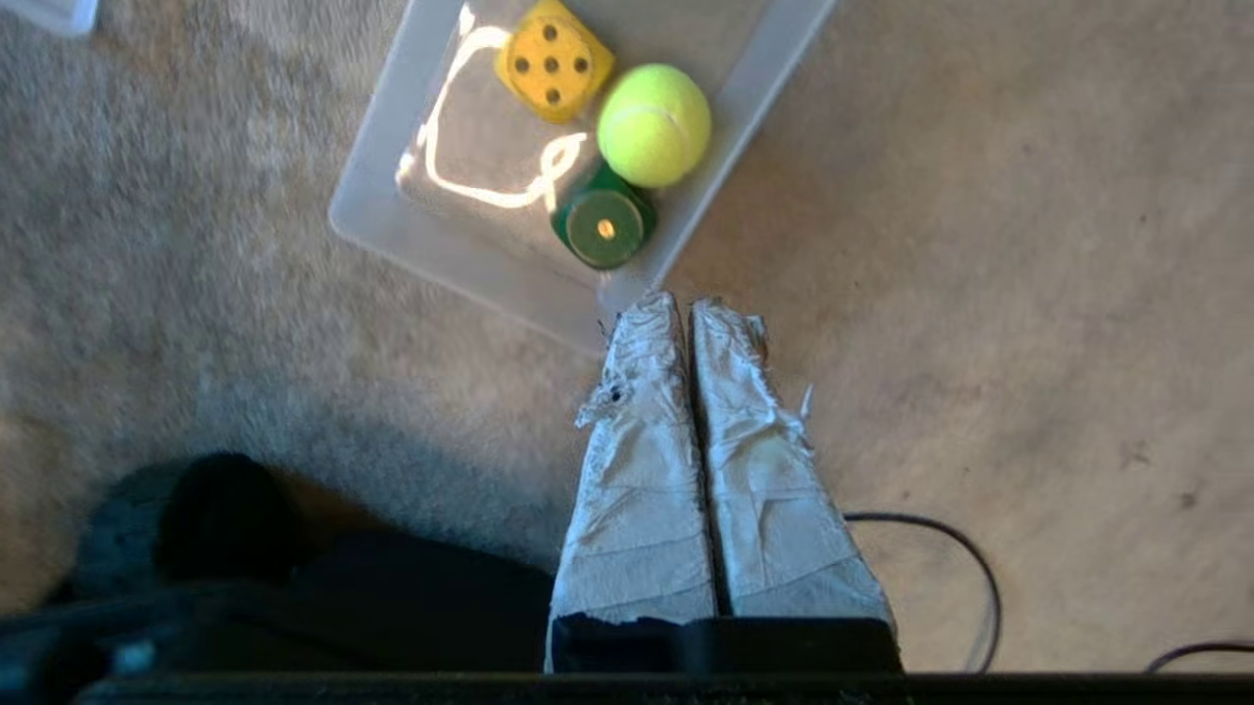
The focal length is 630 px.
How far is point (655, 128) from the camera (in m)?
0.340
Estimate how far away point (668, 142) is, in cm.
34.4
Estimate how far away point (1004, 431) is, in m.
0.513
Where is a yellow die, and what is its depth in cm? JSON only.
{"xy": [554, 61], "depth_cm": 33.0}
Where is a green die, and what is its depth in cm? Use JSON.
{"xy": [602, 221], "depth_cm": 36.8}
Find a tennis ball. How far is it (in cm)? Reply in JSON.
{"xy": [652, 125], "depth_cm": 33.9}
